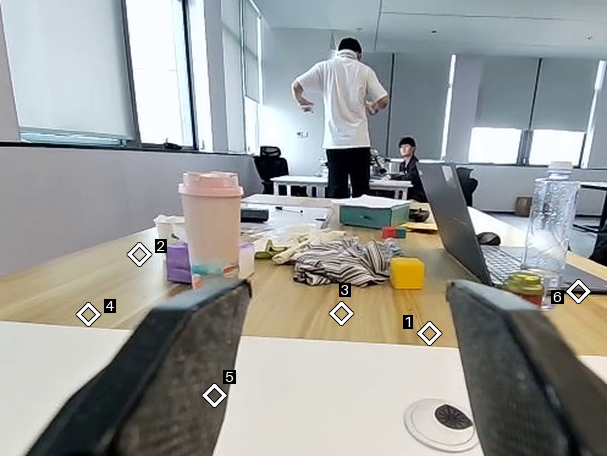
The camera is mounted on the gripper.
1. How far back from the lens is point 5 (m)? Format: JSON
{"estimate_m": 0.08}
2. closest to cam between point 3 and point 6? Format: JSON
{"estimate": "point 3"}
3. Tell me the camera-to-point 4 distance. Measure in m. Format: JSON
{"estimate_m": 0.49}
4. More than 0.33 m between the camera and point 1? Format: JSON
{"estimate": true}
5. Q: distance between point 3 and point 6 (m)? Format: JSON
{"estimate_m": 0.43}
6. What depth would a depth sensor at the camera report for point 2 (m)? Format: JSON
{"estimate_m": 0.75}
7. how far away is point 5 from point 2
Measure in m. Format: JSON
{"estimate_m": 0.74}
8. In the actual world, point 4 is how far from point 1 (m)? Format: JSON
{"estimate_m": 0.43}
